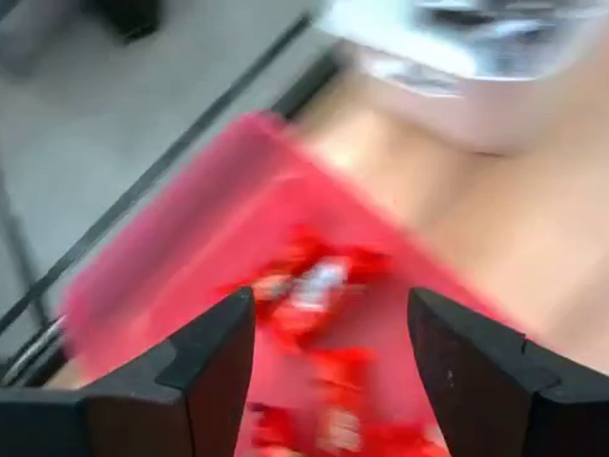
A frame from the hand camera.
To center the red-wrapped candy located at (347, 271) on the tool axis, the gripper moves 2.0 centimeters right and 5.0 centimeters down.
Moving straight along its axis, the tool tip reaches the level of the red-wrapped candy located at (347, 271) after 12.7 centimeters.
